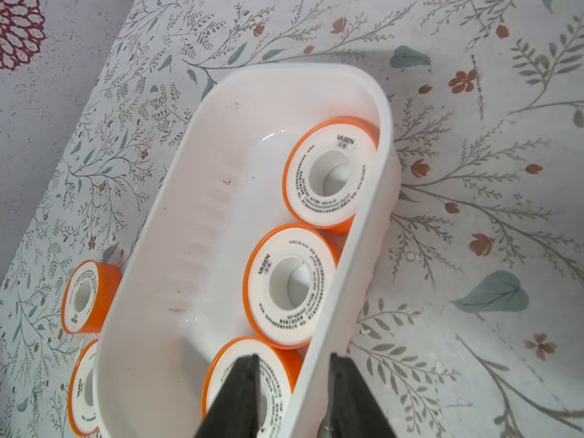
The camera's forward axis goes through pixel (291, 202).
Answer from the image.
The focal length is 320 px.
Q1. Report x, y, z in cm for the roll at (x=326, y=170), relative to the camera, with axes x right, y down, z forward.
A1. 2.4, -1.7, 22.5

